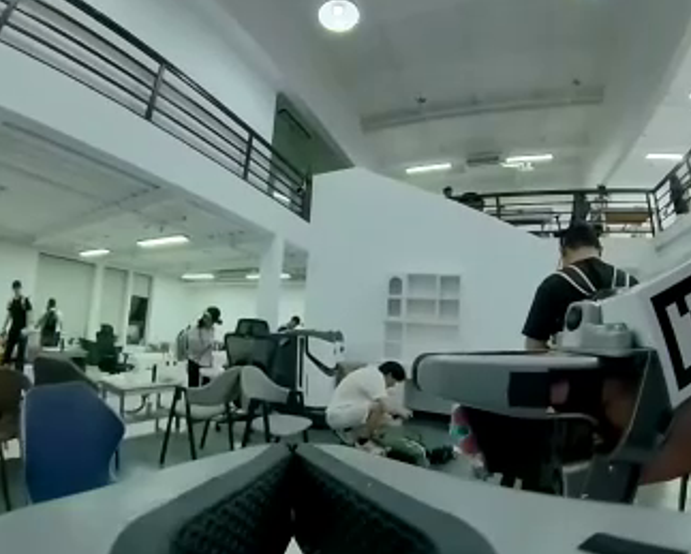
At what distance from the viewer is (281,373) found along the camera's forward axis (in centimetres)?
359.5

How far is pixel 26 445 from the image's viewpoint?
682 millimetres

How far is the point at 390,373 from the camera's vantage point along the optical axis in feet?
10.832

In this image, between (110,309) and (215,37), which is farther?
(110,309)

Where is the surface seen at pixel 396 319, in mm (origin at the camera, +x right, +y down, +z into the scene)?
(764, 629, 4761)

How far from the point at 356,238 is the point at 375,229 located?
0.344 meters

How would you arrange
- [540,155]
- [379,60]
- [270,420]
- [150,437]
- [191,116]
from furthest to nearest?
[540,155]
[379,60]
[191,116]
[150,437]
[270,420]

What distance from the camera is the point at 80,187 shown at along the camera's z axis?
3353 mm

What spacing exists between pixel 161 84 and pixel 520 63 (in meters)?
6.967

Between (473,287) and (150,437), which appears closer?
(150,437)

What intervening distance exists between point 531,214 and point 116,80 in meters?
7.490

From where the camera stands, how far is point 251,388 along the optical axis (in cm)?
238.0

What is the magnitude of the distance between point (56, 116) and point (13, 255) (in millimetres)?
5621

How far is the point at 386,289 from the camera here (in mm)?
4915

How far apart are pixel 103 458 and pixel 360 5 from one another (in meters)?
6.932

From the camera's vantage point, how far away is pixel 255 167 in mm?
4759

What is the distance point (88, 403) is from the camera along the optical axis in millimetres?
1027

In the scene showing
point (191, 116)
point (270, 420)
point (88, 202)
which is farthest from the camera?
point (88, 202)

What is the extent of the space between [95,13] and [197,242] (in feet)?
13.816

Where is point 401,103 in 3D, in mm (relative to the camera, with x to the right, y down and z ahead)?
(1450, -4239, 7453)

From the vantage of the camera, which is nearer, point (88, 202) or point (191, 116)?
point (191, 116)

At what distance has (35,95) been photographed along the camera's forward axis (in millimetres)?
1618

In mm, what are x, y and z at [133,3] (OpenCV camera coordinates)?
(-2269, -3192, 2517)
